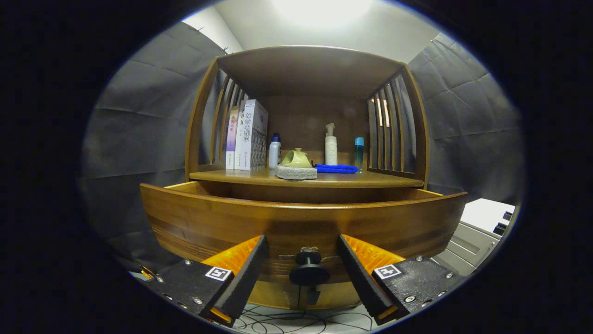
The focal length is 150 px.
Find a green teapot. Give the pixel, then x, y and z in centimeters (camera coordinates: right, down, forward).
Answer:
[296,158], at (-0.7, -3.0, 27.9)

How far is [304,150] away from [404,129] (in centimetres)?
38.5

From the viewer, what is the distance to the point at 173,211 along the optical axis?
0.485 feet

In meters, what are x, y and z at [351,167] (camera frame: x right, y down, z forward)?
(0.158, -0.021, 0.450)

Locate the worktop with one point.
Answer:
(370, 178)

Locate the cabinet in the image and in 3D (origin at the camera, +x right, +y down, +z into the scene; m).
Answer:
(305,73), at (0.018, -0.369, 0.393)

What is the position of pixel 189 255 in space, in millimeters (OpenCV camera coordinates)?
(-173, 147, 151)

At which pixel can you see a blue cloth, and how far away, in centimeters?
(337, 169), 44.2 centimeters

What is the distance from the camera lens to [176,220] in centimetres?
14.9

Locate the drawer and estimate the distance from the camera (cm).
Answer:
(304,222), 14.1 cm

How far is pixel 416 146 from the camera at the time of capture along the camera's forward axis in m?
0.28

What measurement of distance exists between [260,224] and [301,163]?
0.526 feet

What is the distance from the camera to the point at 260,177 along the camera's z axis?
11.23 inches

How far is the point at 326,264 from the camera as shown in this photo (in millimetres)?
145

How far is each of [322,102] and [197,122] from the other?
1.631 feet

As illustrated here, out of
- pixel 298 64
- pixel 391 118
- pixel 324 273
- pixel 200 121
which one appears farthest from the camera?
pixel 391 118

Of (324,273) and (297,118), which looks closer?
(324,273)

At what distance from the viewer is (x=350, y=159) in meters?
0.60

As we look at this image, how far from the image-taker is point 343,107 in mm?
576

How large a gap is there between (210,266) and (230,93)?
520mm

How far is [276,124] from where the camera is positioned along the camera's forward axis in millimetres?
591

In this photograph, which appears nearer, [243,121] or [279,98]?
[243,121]
